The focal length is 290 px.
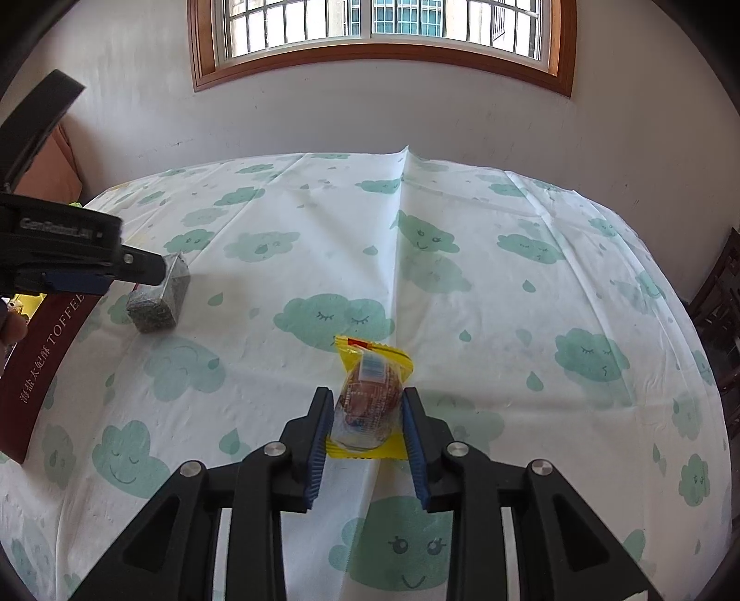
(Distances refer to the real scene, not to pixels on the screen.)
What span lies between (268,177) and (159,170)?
1.421m

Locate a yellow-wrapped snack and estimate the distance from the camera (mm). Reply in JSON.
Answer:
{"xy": [370, 397], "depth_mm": 105}

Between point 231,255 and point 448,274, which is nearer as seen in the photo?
point 448,274

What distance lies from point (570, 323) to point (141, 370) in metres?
0.297

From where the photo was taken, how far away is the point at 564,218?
0.914 ft

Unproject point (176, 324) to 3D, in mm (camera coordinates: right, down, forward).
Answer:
(-131, 3, 168)

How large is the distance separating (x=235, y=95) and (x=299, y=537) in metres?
1.377

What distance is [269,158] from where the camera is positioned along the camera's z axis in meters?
0.417

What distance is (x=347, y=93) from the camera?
0.799m

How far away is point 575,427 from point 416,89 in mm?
1078

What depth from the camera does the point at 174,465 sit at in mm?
107

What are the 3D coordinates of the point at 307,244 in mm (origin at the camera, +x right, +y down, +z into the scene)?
(-47, -62, 225)

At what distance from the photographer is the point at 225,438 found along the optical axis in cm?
12.0

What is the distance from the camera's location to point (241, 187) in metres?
0.328

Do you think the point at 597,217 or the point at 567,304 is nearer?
the point at 567,304

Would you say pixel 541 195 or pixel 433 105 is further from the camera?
pixel 433 105

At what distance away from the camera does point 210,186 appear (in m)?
0.349

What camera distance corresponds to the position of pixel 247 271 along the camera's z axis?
0.204 meters
